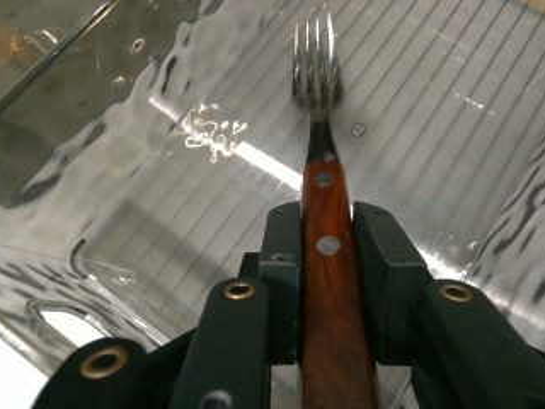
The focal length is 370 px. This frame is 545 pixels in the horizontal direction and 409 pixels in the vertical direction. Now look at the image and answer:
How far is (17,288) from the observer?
0.111m

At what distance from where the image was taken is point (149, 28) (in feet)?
0.432

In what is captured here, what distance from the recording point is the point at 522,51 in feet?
0.605

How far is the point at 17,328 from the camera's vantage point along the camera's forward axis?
0.296ft

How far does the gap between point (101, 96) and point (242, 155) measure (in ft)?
0.219

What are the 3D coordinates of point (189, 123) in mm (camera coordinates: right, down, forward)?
(-40, -40, 183)

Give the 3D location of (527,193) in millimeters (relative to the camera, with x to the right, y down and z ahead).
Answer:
(105, -5, 147)

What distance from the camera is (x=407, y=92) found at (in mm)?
181

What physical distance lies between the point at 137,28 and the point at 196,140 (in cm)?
6.2

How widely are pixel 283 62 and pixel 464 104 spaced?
0.093 meters

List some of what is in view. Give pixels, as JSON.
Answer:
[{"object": "fork", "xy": [321, 128]}]

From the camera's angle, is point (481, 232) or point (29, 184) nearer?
point (29, 184)

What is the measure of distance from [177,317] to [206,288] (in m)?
0.017

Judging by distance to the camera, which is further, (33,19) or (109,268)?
(109,268)

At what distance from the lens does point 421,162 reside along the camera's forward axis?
17.0 cm

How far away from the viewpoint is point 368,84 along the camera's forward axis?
0.604 feet

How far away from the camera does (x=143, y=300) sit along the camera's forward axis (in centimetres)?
16.4
